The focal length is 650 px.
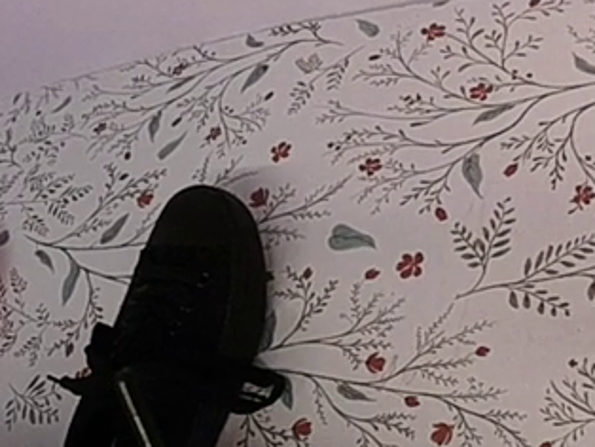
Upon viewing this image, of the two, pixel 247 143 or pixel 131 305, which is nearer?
pixel 131 305

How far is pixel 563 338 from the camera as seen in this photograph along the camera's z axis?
0.305 meters

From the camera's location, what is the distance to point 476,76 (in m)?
0.420

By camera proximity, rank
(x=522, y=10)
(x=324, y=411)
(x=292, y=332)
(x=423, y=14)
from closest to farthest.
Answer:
(x=324, y=411), (x=292, y=332), (x=522, y=10), (x=423, y=14)

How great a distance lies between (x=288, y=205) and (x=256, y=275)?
0.066 m

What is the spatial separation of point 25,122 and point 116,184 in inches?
8.40

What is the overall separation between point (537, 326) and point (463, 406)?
5.5cm

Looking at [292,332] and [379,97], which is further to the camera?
[379,97]

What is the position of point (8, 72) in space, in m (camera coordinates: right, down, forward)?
(-0.327, -0.179, 0.679)

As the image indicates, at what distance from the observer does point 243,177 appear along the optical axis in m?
0.461

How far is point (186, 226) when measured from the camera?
0.391 m

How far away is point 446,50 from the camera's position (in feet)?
1.462

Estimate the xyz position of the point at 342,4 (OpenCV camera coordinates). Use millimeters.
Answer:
(40, -179, 511)

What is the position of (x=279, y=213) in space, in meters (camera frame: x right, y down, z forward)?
(-0.012, -0.007, 0.429)

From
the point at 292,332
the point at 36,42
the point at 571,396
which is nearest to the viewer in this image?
the point at 571,396

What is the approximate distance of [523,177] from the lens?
14.34 inches

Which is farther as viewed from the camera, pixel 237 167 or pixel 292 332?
pixel 237 167

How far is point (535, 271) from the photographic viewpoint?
0.330 metres

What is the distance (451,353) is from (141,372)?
0.539 feet

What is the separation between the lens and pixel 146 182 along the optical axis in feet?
1.663

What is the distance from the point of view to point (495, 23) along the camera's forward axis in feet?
1.441

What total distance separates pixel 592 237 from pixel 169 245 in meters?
0.245

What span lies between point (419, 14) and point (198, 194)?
0.738 ft
